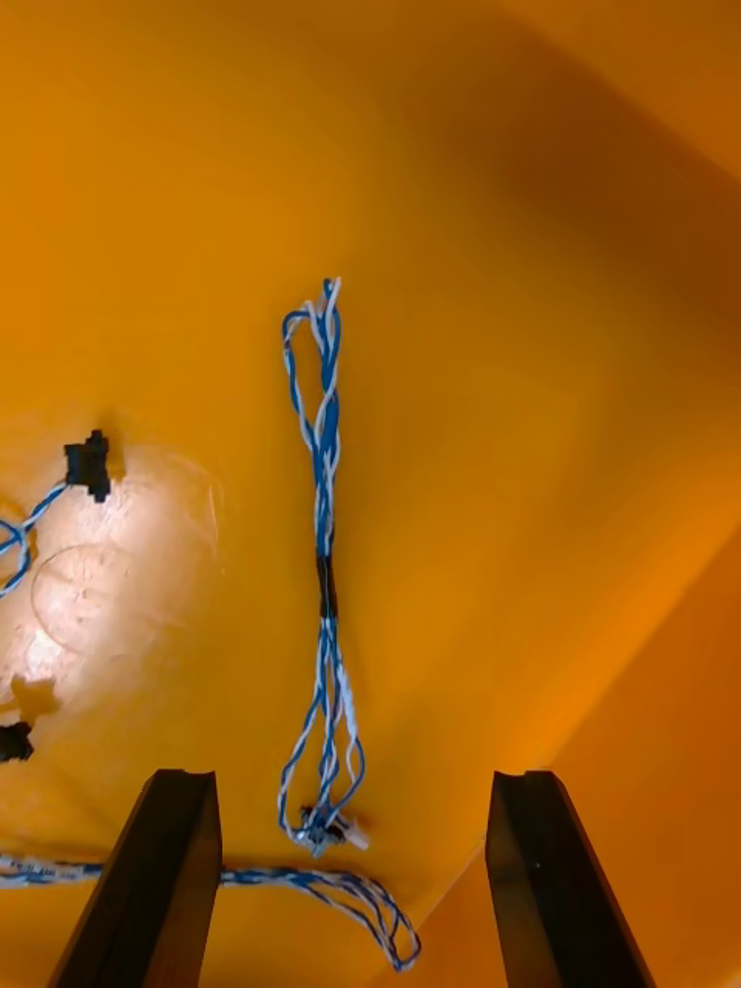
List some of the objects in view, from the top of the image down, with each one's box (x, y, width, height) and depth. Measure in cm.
1. blue white wire bundle: [278, 278, 86, 579], 16.3 cm
2. blue white cable with black connector: [0, 429, 111, 170], 13.1 cm
3. blue white wire bundle: [0, 854, 420, 117], 19.0 cm

